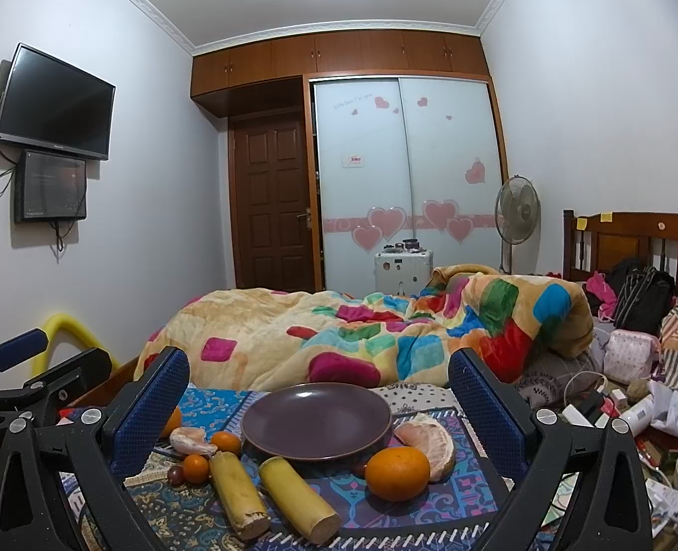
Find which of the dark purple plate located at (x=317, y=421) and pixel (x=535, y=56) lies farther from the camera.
pixel (x=535, y=56)
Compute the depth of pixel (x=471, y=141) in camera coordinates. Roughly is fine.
2.1 m
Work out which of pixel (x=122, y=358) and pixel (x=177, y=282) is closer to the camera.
pixel (x=122, y=358)
